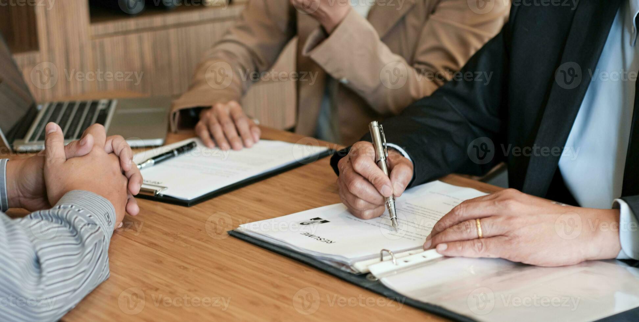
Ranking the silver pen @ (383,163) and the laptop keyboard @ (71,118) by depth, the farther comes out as the laptop keyboard.
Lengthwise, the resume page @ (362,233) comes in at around 0.29m.
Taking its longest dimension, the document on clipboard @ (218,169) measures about 0.27m.
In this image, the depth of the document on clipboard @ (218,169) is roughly 1.16m.
